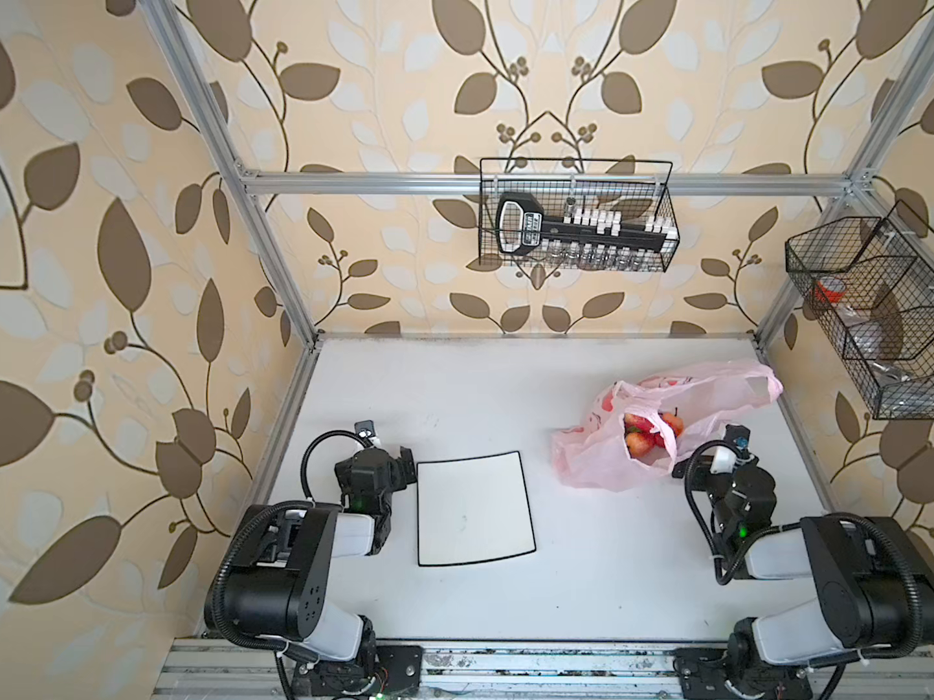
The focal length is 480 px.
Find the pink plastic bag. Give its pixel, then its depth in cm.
(646, 421), 63.3 cm
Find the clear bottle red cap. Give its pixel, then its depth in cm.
(859, 329), 71.4 cm
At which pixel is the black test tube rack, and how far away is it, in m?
(522, 228), 0.865 m
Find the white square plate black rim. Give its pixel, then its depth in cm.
(464, 515), 91.2 cm
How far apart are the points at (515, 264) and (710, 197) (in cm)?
43.4
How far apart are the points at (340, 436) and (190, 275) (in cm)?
38.7
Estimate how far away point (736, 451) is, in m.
0.77
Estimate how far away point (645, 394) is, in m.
0.83
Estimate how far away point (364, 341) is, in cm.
123.3
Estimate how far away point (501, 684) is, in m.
0.74
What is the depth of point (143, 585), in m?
0.72
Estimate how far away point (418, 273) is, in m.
1.12
